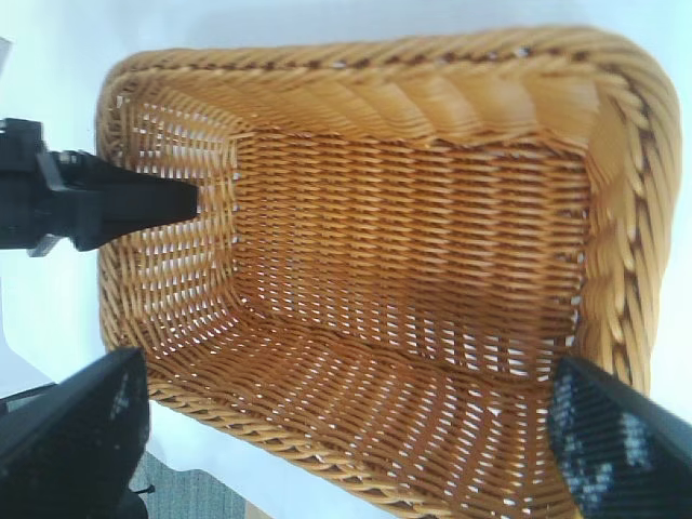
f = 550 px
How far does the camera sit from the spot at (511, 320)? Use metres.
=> around 0.271 m
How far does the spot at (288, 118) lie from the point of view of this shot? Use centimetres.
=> around 30.8 cm
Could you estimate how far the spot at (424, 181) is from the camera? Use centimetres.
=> around 28.6 cm
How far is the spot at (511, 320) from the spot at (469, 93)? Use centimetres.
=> around 11.8 cm
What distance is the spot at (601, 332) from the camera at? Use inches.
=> around 6.9 in
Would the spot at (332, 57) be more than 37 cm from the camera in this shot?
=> nope
